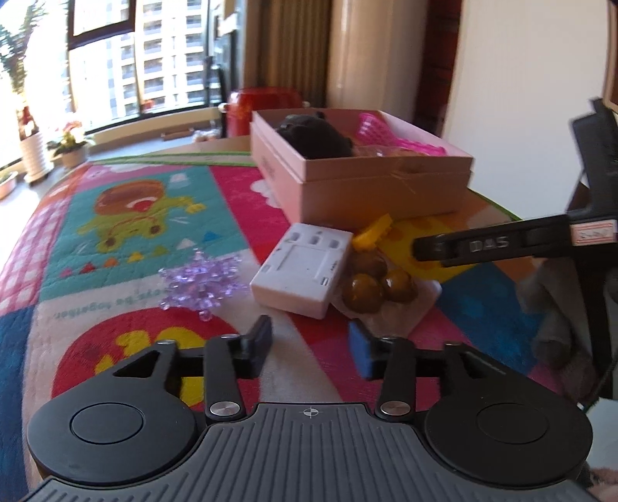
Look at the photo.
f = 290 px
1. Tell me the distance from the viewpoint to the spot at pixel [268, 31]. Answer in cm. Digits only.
83.5
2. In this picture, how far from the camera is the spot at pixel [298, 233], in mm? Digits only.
211
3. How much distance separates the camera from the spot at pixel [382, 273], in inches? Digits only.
7.9
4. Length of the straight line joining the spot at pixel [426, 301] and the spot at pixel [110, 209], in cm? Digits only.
31.7
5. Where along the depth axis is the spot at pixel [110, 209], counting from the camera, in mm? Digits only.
257
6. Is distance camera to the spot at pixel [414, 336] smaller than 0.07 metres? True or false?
false
